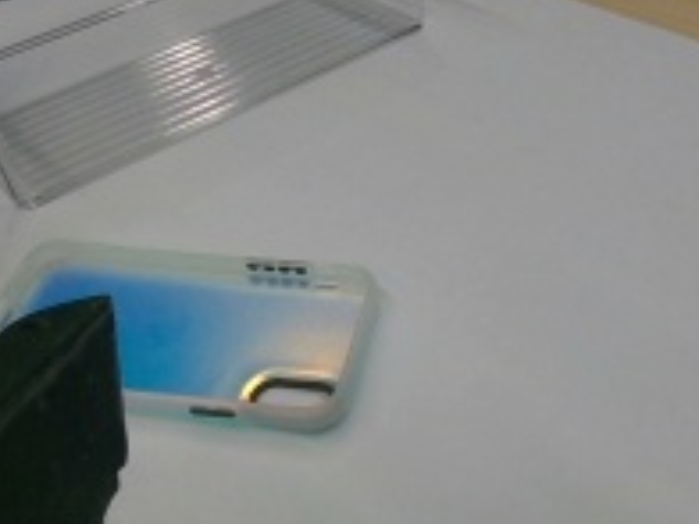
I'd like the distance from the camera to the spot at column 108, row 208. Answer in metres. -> Approximately 0.353 m.
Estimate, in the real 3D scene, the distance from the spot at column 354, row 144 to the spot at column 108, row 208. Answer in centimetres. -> About 11.8 cm.
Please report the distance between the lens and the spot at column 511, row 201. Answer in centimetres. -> Roughly 33.1 cm from the viewpoint.
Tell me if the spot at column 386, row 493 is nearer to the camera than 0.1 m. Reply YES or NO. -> NO.
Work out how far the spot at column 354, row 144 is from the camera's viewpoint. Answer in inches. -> 14.7 in from the camera.
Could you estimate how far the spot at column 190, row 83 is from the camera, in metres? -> Roughly 0.388 m from the viewpoint.
